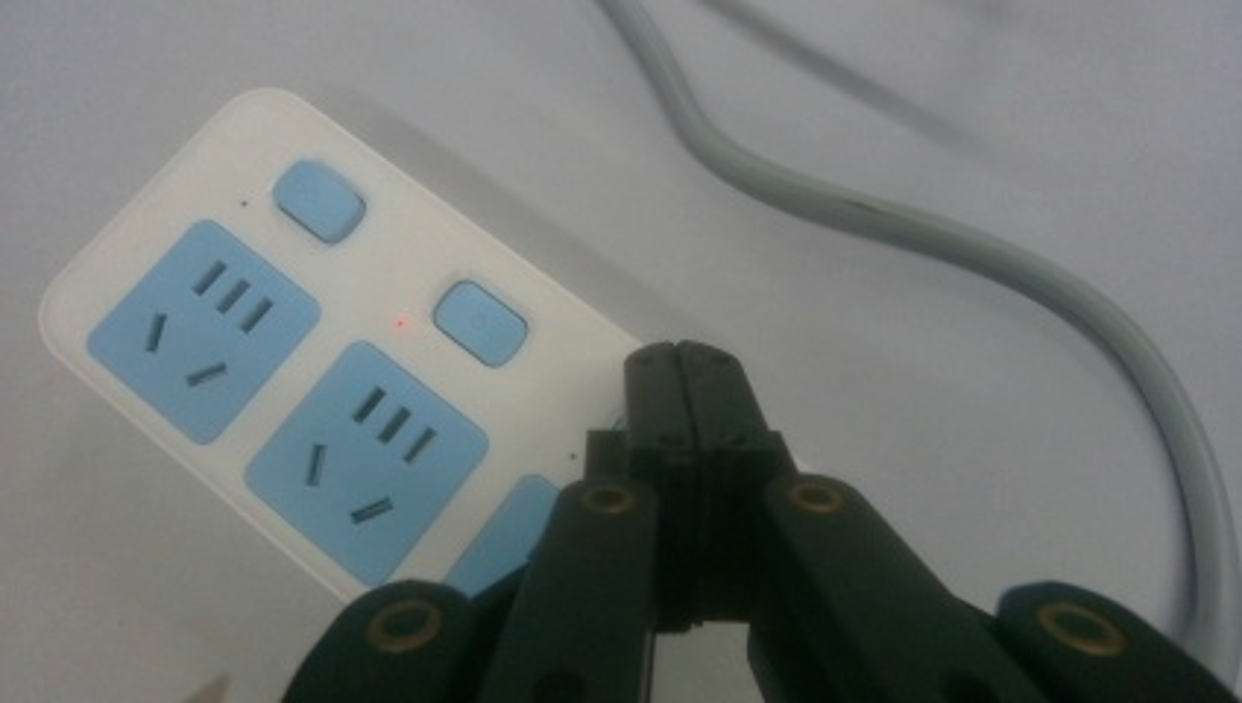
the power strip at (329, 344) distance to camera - 12.2cm.
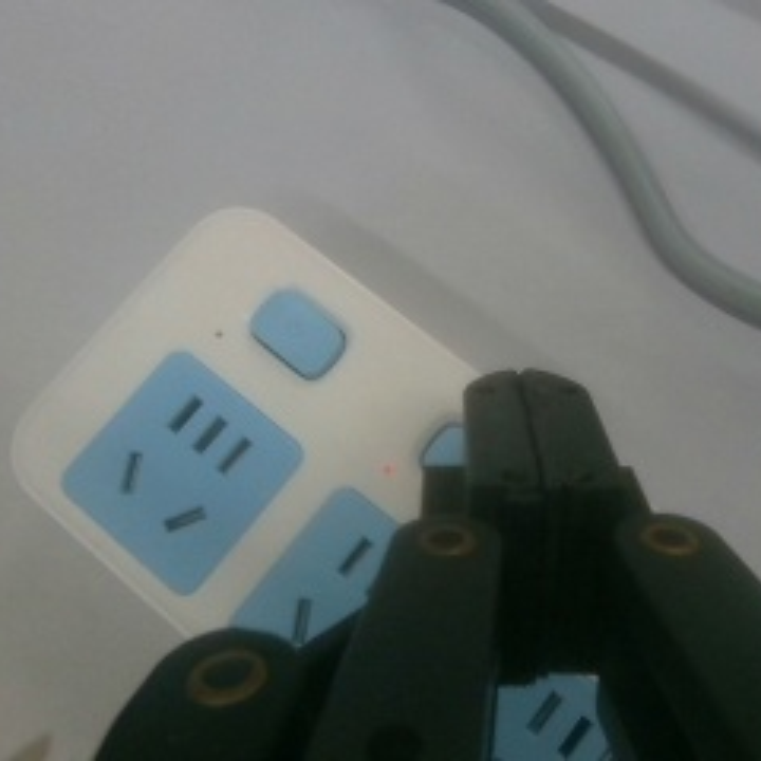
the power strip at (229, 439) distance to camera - 12.8cm.
